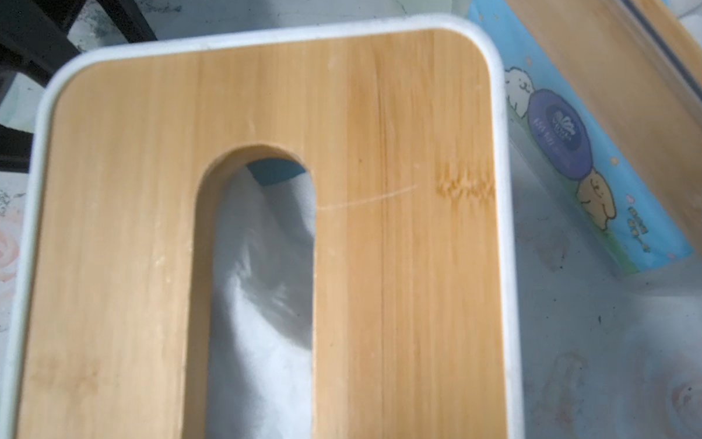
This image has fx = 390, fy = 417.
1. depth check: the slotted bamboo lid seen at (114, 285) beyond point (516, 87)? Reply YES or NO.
NO.
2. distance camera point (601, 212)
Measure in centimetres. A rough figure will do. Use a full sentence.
The range from the camera to point (601, 212) is 16 centimetres.
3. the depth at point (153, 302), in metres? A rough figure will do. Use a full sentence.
The z-distance from the camera to point (153, 302) is 0.10 metres.
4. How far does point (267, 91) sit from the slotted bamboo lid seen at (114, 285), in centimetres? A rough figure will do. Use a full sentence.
A string stretched from the slotted bamboo lid seen at (114, 285) to point (267, 91) would measure 6 centimetres.
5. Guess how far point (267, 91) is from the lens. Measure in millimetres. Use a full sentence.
In this image, the depth of point (267, 91) is roughly 104 millimetres.
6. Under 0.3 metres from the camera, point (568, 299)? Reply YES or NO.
YES.
